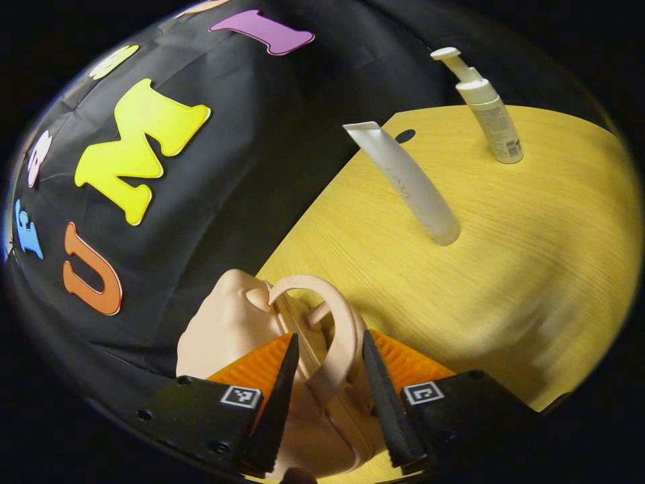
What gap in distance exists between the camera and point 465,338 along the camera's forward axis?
5.64 inches

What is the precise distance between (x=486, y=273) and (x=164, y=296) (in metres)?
0.658

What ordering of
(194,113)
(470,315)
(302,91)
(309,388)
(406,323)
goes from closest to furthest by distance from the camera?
(309,388) → (470,315) → (406,323) → (194,113) → (302,91)

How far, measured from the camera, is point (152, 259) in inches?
15.44

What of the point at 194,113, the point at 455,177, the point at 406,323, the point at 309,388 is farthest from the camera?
the point at 194,113

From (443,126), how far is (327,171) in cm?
28.5

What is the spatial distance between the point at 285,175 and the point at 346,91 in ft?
0.924

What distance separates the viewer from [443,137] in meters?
0.306

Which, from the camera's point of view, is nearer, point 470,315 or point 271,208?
point 470,315

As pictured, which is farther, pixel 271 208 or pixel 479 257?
pixel 271 208

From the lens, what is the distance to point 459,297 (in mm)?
171

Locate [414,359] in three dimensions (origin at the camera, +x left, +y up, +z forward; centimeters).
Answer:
(-4.9, -7.3, 9.1)

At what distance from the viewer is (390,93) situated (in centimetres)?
40.2

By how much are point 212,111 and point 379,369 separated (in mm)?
501

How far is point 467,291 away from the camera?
0.553 feet

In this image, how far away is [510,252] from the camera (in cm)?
15.3

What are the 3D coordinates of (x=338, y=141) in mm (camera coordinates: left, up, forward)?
(-34, 263, 441)

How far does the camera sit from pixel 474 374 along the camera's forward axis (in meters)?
0.059

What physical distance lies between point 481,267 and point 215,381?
0.240 metres

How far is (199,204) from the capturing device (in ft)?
1.277

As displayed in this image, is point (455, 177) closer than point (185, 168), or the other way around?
point (455, 177)

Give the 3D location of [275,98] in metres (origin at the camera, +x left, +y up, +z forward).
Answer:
(0.102, 0.340, 0.341)

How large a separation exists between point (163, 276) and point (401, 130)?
0.701m
